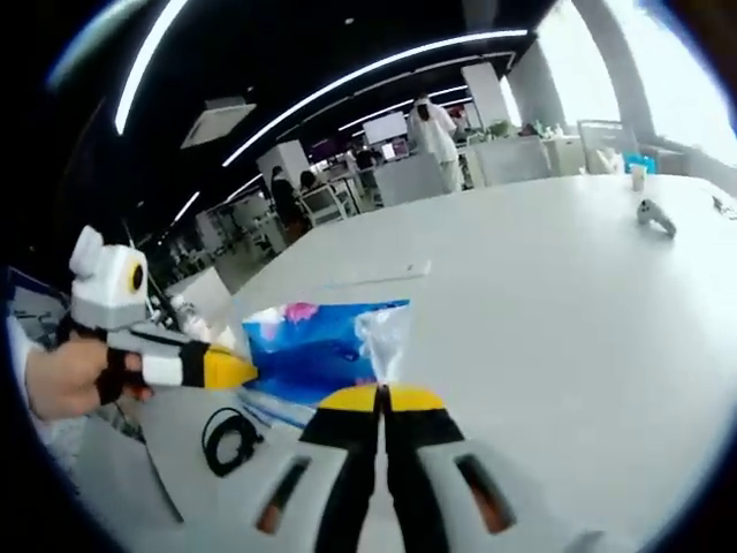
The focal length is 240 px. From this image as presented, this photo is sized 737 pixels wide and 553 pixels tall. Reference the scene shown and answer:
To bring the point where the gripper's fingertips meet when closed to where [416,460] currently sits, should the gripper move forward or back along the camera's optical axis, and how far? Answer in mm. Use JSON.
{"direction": "back", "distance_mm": 76}

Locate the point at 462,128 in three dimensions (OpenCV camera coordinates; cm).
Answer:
(179.6, -317.0, 418.0)

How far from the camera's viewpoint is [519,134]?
7.450 ft

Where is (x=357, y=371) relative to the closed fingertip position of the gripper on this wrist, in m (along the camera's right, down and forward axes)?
(-0.023, 0.001, 0.010)

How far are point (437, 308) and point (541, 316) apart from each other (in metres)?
0.159

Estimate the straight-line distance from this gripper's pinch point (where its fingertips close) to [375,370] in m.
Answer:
0.013

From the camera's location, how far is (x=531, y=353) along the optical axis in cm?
22.4

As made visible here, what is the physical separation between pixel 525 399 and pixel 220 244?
6.120m

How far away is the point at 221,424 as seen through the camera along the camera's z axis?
0.264 meters

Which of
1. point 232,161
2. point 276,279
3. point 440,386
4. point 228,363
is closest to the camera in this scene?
point 228,363

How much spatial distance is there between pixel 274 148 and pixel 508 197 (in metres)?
5.559

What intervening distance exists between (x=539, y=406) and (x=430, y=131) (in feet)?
8.550

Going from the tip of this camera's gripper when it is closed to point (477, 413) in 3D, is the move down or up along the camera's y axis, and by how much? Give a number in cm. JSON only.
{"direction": "down", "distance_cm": 7.7}

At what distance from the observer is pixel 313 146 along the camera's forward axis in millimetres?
3246

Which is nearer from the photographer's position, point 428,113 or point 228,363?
point 228,363

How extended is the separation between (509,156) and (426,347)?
137.6cm

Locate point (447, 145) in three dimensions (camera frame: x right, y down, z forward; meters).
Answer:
(0.740, -1.403, 2.211)

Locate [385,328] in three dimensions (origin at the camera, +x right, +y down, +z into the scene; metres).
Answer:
(0.005, 0.032, 0.149)

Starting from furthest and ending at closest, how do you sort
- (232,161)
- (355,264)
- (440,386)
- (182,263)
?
(232,161), (182,263), (355,264), (440,386)

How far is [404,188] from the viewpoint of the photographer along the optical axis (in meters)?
1.520

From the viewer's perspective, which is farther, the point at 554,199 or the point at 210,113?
the point at 210,113

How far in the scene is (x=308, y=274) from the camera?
69.0cm

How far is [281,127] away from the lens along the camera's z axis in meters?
4.328

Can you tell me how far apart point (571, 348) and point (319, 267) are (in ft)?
2.109

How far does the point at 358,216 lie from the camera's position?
112.8 centimetres

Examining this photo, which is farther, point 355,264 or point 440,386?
point 355,264

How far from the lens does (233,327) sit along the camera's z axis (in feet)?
1.862
